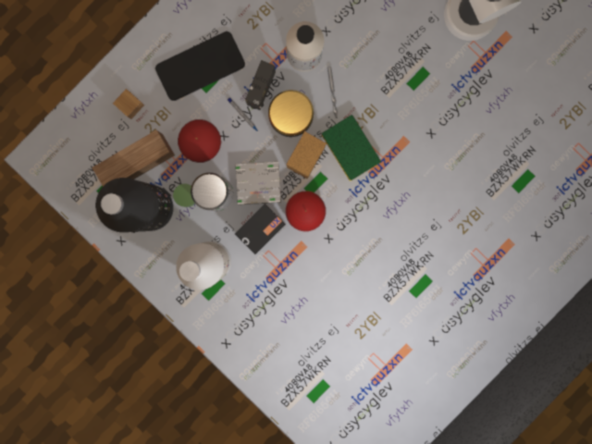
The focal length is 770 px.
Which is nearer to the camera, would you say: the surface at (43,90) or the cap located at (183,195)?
The cap located at (183,195).
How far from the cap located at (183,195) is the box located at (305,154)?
~0.8 feet.
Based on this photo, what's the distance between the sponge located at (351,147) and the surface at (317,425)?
~1.7 feet.
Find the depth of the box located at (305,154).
~4.5 feet.
